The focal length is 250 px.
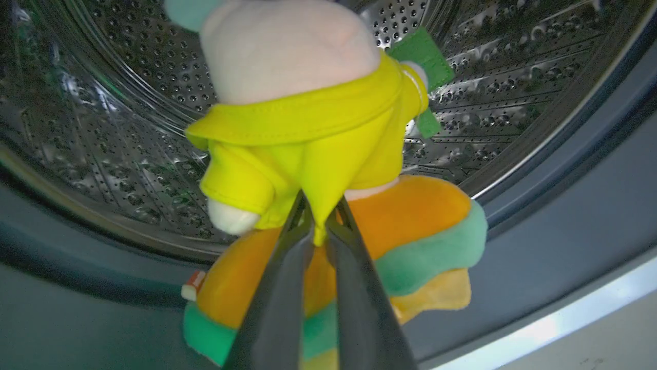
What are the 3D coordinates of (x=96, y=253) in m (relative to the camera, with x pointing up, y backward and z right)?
(-0.032, -0.104, -0.096)

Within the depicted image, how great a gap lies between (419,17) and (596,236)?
0.372m

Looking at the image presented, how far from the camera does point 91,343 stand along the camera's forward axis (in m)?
0.082

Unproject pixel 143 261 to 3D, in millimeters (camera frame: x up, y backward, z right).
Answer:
(-41, -123, -88)

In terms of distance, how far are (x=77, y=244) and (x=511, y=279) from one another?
0.238 metres

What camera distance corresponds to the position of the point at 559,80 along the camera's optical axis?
7.36 inches

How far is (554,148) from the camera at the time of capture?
17.1 centimetres

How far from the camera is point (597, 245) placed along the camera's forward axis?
0.144 meters

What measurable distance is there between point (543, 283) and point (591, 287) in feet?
0.078

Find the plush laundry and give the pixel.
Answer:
[308,129]

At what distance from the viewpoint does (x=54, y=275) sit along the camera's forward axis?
0.085 metres

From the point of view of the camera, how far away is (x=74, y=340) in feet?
0.256

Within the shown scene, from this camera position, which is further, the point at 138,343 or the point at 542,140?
the point at 542,140

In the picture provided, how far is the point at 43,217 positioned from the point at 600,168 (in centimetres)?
28.2

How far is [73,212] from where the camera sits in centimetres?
10.1

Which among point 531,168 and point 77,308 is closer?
point 77,308

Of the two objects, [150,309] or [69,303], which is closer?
[69,303]

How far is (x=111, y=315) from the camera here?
9.5cm
